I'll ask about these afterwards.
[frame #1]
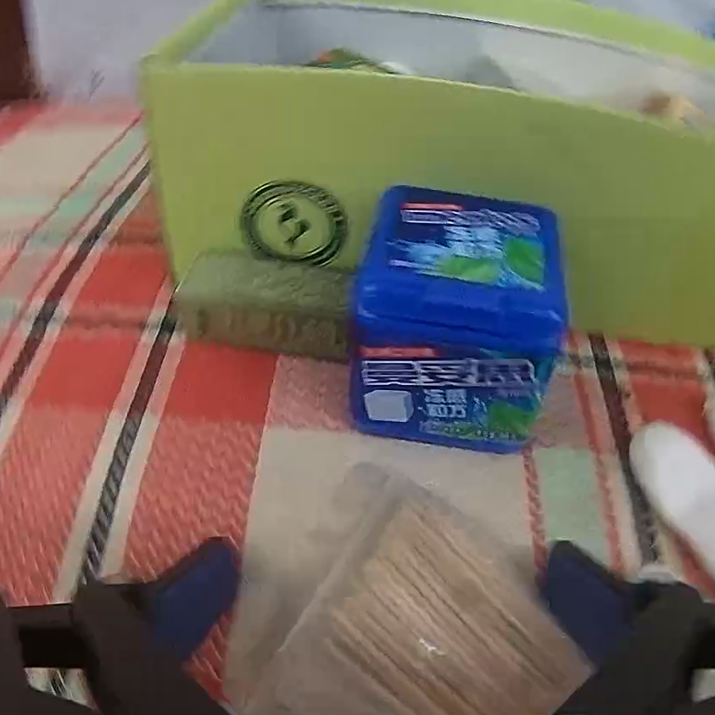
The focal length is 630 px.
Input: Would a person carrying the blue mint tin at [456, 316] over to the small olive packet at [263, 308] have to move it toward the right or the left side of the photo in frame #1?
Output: left
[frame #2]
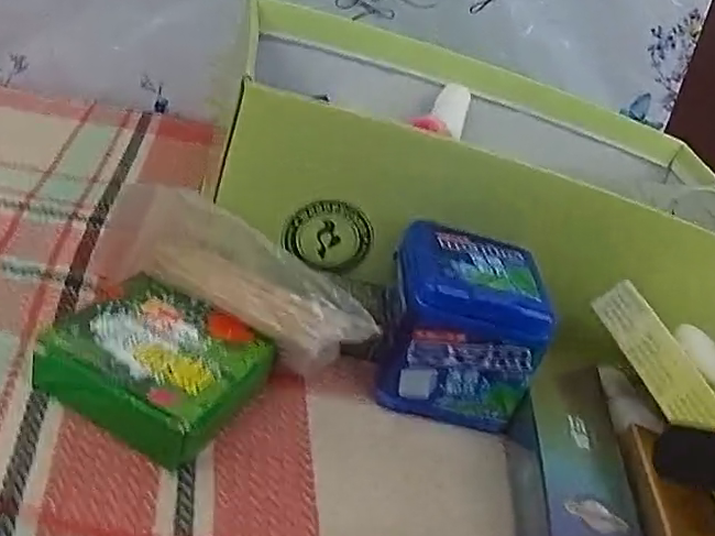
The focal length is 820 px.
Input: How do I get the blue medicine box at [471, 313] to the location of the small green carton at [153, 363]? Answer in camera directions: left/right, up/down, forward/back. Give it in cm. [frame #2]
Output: left 10.6, down 1.8 and back 1.4
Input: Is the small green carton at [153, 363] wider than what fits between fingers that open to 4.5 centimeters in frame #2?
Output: yes
